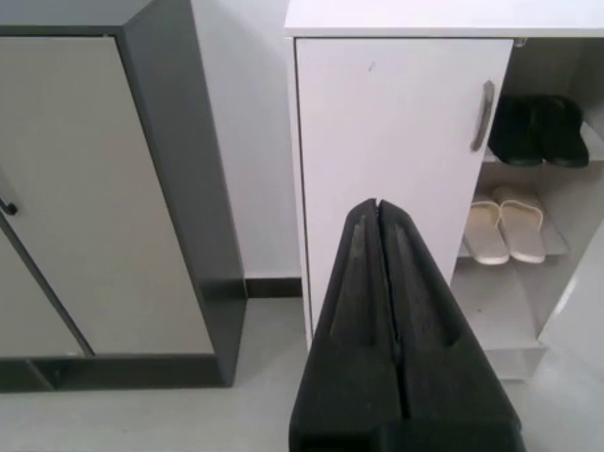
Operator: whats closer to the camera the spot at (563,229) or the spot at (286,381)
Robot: The spot at (563,229)
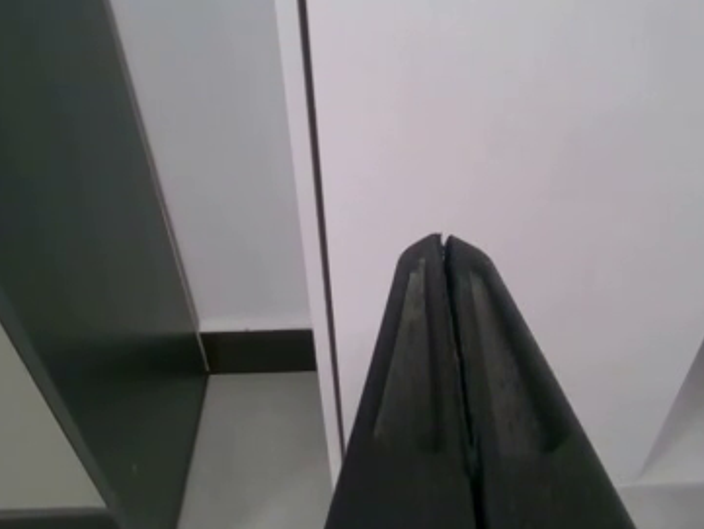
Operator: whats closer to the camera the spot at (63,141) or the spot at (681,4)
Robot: The spot at (681,4)
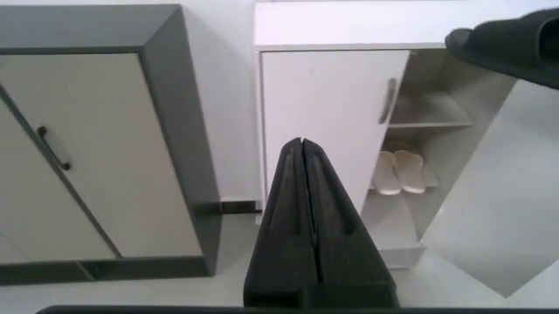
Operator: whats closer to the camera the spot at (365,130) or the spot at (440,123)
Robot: The spot at (365,130)
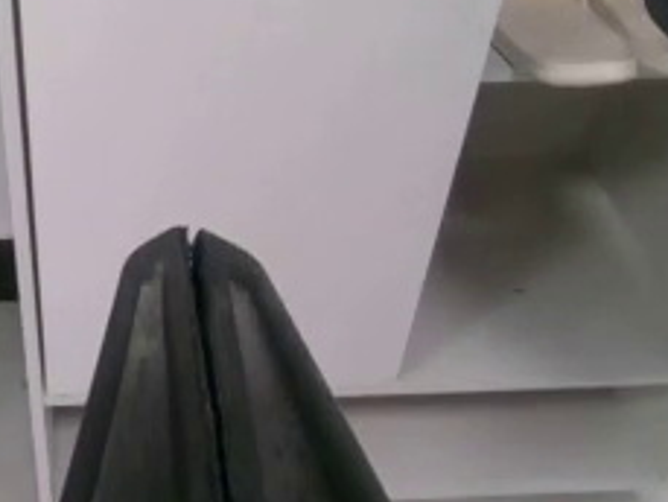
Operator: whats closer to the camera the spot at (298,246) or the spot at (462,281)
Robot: The spot at (298,246)
